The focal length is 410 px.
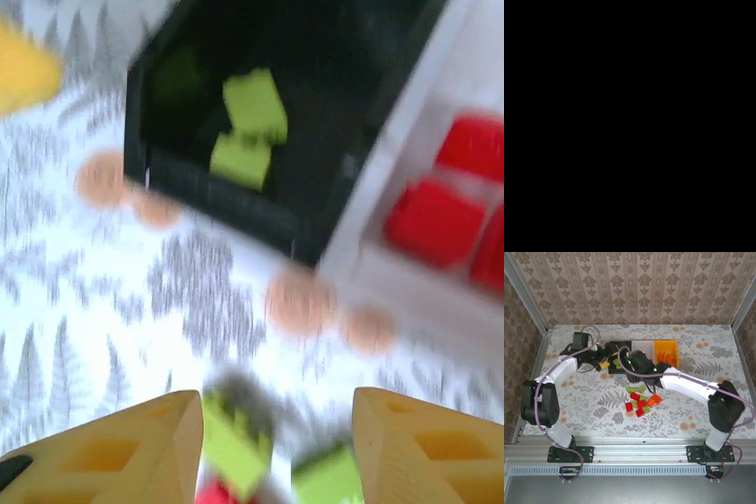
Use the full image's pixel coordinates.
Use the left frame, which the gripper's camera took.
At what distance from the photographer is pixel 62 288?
0.253 meters

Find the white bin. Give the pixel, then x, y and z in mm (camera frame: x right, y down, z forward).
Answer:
(427,285), at (83, 16, 190)

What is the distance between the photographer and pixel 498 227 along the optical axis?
0.699ft

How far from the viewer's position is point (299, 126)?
263mm

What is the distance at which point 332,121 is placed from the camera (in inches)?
10.31

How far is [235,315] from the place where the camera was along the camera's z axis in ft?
0.784

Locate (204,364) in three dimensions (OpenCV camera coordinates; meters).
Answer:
(-0.026, 0.064, 0.234)

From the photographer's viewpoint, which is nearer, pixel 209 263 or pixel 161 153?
pixel 161 153

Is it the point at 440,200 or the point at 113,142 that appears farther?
the point at 113,142

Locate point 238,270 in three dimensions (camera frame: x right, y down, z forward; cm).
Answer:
(-0.8, 1.1, 24.6)

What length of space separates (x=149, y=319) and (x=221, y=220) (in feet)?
0.247

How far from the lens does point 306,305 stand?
237 millimetres

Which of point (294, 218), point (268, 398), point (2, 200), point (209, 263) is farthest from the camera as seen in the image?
point (2, 200)

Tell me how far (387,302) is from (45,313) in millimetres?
197

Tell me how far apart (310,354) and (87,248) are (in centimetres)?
15.0

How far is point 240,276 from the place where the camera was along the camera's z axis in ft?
0.803

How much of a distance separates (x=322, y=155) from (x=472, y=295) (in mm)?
122

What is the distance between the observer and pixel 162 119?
0.225 meters
